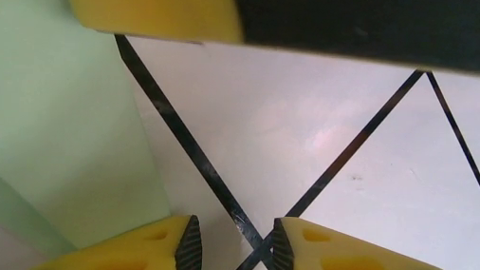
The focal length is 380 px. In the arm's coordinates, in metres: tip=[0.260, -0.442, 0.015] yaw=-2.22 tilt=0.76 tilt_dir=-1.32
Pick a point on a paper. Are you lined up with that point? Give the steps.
Paper: pixel (12, 57)
Going straight down, the gripper lands at: (219, 227)
Offset right in the image ~ -0.052 m
Offset up in the image ~ 0.040 m
Image right, in the arm's axes = (cos(yaw), sin(yaw)) = (cos(-2.22), sin(-2.22)) = (-0.605, -0.797)
Image up, in the arm's axes = (-sin(yaw), cos(yaw)) = (0.797, -0.605)
Move = offset right * image right + offset up * image up = -0.052 * (-0.605, -0.797) + 0.040 * (0.797, -0.605) = (0.063, 0.017) m
New position = tip + move = (0.260, -0.442) + (0.063, 0.017) = (0.323, -0.425) m
Distance to move = sqrt(0.063**2 + 0.017**2) = 0.065 m
Lined up (within 0.02 m)? 0.065 >= 0.02, so no
